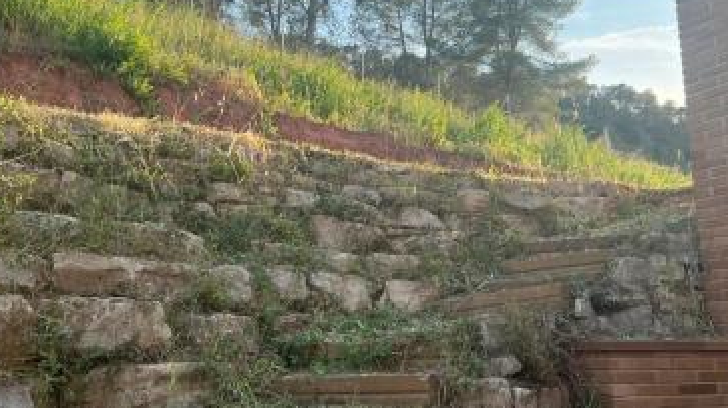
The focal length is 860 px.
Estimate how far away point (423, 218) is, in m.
6.66
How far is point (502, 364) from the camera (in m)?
4.36
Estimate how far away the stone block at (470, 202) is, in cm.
710.2
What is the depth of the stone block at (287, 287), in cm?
526.2
